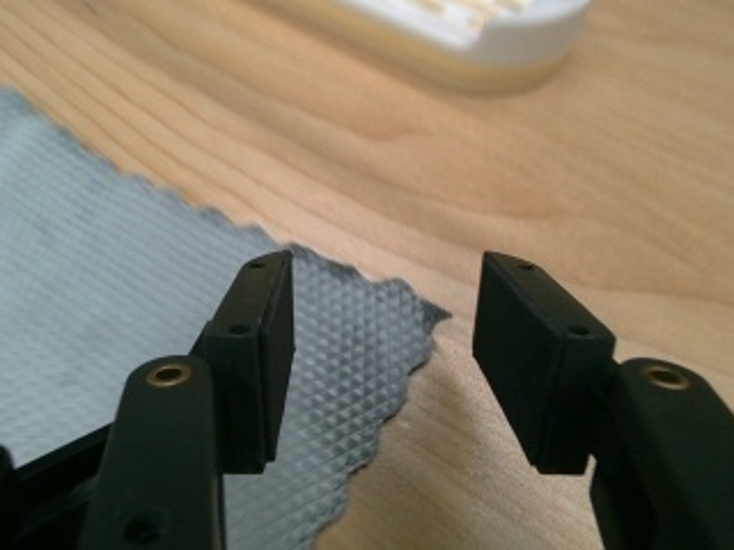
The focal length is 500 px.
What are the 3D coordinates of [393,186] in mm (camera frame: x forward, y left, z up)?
(147, -8, 26)

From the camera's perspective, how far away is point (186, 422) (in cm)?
5.7

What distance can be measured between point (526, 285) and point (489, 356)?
0.02 metres

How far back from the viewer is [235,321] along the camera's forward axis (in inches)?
2.86

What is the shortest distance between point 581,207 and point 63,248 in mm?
146

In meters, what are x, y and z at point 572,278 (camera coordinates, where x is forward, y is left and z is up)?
(0.134, -0.054, -0.001)

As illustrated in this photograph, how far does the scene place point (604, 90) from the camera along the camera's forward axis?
17.3cm

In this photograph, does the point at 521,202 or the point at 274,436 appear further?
the point at 521,202

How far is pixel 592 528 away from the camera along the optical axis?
0.10 metres

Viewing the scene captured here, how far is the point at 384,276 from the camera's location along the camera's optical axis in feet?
0.43

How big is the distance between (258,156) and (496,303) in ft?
0.30

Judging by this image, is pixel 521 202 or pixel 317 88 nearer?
pixel 521 202

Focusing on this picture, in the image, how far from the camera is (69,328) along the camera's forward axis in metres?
0.12

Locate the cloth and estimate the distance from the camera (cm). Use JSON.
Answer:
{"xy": [365, 333], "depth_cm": 12.2}

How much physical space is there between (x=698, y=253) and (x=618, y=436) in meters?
0.10

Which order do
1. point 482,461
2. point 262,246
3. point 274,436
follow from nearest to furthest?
point 274,436 < point 482,461 < point 262,246

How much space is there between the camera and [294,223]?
13.9cm

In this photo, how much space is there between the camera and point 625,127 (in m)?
0.16
